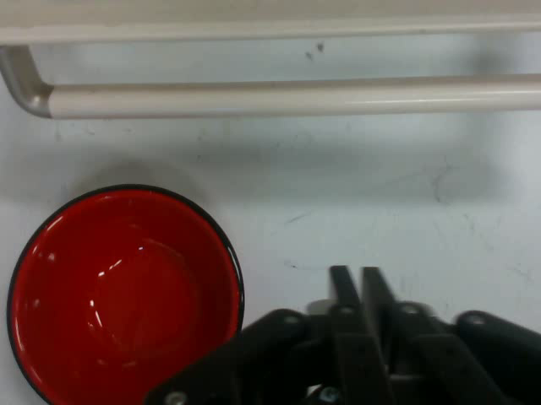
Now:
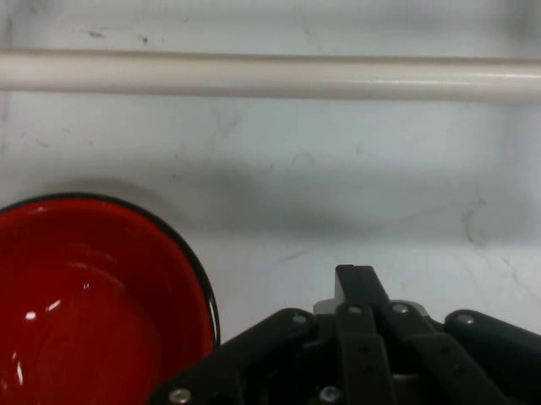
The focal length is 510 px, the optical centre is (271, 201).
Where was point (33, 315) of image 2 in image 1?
[103, 272]
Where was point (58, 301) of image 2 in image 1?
[120, 260]
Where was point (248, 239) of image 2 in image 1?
[261, 206]
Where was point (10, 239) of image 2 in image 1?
[83, 221]
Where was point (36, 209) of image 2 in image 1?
[101, 198]
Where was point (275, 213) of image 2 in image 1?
[282, 183]
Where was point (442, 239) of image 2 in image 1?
[416, 200]
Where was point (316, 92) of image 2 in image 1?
[306, 113]
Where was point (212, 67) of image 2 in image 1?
[227, 99]
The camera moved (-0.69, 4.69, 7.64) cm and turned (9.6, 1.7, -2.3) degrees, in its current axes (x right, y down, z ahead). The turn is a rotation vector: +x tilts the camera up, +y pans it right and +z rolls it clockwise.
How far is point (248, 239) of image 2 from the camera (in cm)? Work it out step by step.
In image 1: (261, 206)
Lens distortion: small
With the camera's turn undone = (261, 206) rotated by (-9.6, -1.7, 2.3) degrees = (244, 292)
Shift in y = 292 - 239 = 53 px
Pixels from centre = 292 - 201 = 91 px
Depth = (focal length * move down - pixels from centre * move ahead) / shift = (510 * 4.69 - 91 * 7.64) / 53 = (2391.9 - 695.24) / 53 = 1696.66 / 53 = 32.0 cm
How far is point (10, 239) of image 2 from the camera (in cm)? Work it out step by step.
In image 1: (83, 221)
Lens distortion: small
With the camera's turn undone = (83, 221) rotated by (-9.6, -1.7, 2.3) degrees = (59, 300)
Shift in y = 300 - 239 = 61 px
Pixels from centre = 300 - 201 = 99 px
Depth = (focal length * move down - pixels from centre * move ahead) / shift = (510 * 4.69 - 99 * 7.64) / 61 = (2391.9 - 756.36) / 61 = 1635.54 / 61 = 26.8 cm
